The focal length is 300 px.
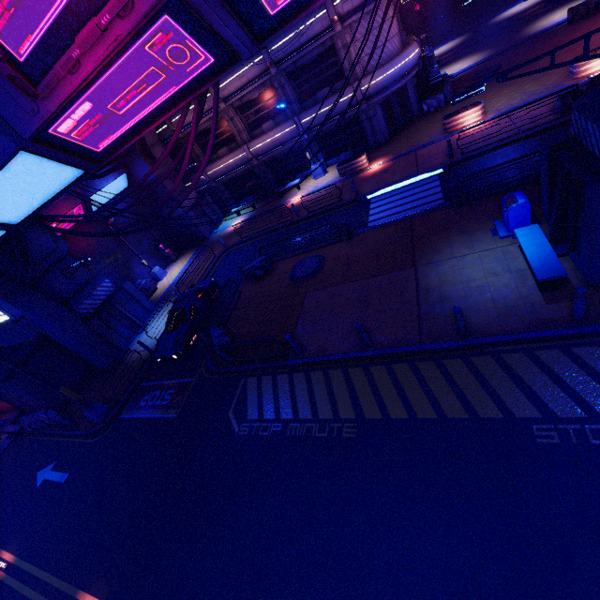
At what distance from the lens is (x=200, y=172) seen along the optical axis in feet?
24.1

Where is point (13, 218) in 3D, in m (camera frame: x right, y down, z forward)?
(-9.01, -2.55, 9.44)

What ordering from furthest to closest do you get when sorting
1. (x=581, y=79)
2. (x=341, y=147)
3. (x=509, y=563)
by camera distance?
1. (x=341, y=147)
2. (x=581, y=79)
3. (x=509, y=563)

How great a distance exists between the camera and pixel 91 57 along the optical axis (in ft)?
16.0

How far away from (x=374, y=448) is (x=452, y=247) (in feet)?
26.6

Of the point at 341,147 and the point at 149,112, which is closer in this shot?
the point at 149,112

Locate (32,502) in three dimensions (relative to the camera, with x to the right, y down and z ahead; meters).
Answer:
(-11.97, 9.04, 13.42)

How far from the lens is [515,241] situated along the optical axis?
1042 centimetres

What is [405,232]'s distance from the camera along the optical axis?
45.6ft

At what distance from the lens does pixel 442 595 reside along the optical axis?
18.4 ft

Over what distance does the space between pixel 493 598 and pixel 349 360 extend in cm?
631

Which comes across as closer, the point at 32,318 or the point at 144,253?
the point at 32,318

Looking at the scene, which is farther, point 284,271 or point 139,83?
point 284,271

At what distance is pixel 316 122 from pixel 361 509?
24.2m

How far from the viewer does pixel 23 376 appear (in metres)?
16.7

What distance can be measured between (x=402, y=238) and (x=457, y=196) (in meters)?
2.85

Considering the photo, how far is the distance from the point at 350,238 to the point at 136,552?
585 inches

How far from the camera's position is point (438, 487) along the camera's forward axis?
679cm

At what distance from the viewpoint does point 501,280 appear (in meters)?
9.58

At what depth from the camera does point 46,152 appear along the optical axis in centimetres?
669

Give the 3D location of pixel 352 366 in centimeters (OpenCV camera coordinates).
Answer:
(178, 226, 1027)

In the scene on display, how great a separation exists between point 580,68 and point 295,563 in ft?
82.5

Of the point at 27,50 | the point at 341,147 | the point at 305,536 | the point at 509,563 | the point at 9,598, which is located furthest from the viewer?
the point at 341,147
